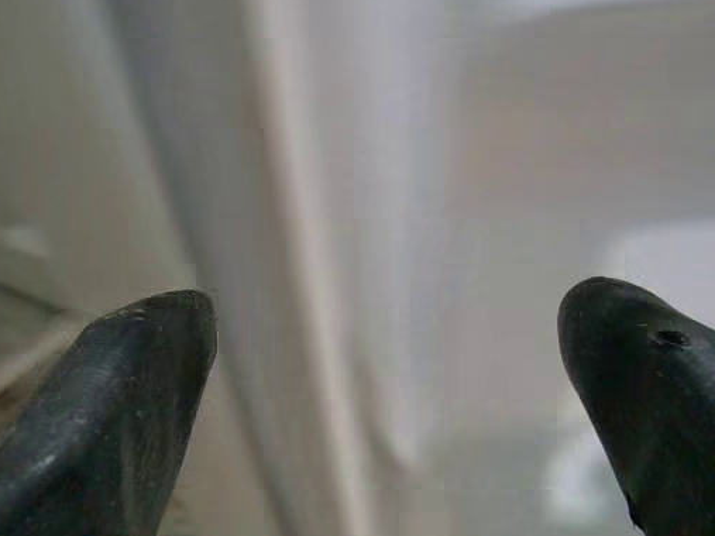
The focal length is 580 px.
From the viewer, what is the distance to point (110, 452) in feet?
0.203

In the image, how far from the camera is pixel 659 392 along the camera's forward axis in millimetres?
72

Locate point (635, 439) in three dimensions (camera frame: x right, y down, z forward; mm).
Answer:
(38, 23, 78)

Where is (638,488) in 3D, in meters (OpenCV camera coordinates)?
(0.039, 0.030, 0.078)

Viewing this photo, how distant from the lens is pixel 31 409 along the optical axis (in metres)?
0.060

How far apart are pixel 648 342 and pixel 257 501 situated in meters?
0.313

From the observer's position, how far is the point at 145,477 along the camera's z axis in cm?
7.0

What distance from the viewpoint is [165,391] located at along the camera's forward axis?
75 millimetres

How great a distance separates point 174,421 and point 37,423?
23mm

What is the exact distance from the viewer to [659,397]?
72mm

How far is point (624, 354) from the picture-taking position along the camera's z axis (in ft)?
0.264

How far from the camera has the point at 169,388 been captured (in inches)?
2.99

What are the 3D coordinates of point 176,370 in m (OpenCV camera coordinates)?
(-0.025, 0.014, 0.079)

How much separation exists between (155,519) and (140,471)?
13 millimetres

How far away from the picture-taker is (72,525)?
0.058 m

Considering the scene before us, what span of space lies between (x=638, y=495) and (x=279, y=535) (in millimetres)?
329

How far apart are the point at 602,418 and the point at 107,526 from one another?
7.0 cm

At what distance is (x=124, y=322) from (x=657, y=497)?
72 mm
